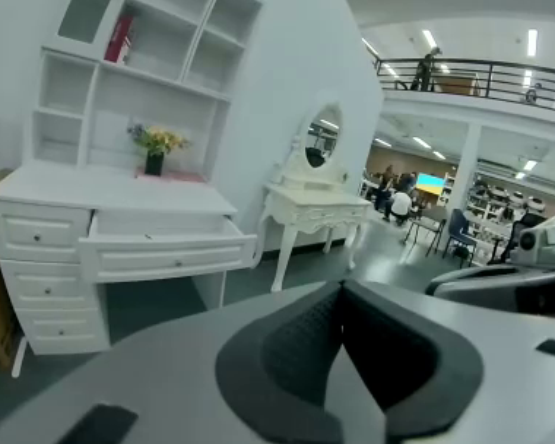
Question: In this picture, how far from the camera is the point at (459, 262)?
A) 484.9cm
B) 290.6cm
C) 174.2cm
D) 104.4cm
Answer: B) 290.6cm

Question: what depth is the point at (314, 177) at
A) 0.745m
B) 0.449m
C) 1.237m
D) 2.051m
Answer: D) 2.051m

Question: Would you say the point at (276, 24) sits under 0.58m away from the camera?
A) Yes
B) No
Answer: B) No

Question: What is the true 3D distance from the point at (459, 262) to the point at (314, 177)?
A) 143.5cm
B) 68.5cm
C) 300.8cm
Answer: C) 300.8cm

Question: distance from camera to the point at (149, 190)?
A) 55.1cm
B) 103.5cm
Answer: B) 103.5cm

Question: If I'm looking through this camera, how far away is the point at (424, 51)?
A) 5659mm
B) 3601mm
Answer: B) 3601mm

